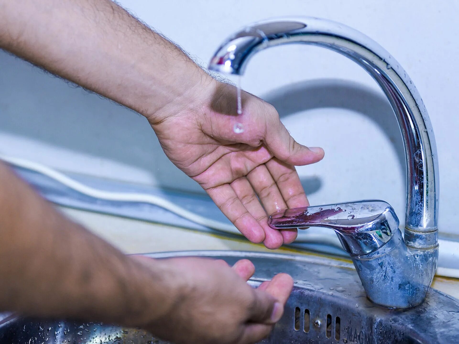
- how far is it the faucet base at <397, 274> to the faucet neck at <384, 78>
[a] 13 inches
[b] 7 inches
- [b] 7 inches
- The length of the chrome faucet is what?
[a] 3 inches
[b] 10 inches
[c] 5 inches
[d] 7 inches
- [b] 10 inches
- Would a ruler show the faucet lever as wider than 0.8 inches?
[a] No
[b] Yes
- [b] Yes
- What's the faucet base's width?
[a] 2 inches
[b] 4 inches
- [a] 2 inches
